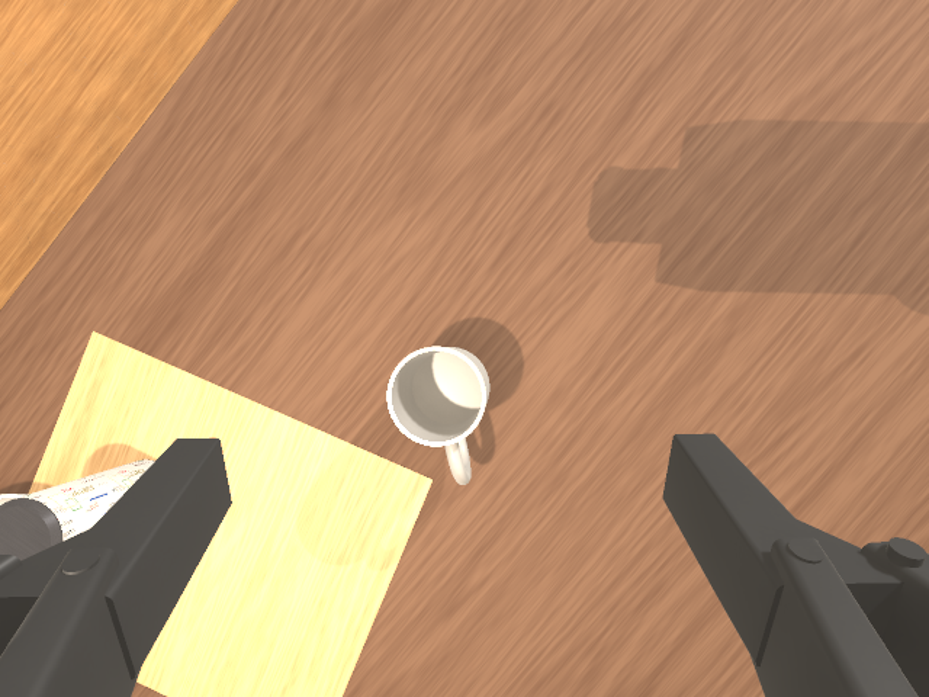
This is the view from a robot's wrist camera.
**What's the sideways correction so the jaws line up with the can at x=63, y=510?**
left 25.3cm

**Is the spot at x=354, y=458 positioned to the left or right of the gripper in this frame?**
left

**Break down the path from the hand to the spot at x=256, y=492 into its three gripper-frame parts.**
left 16.7cm / down 23.3cm / forward 30.3cm

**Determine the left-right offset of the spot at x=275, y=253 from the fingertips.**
left 14.9cm

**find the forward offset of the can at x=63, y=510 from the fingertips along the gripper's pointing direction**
around 20.6cm

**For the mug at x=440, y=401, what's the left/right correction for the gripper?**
left 0.8cm

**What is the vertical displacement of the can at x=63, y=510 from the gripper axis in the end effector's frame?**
down 17.1cm

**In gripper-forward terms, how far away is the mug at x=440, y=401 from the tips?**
around 31.7cm

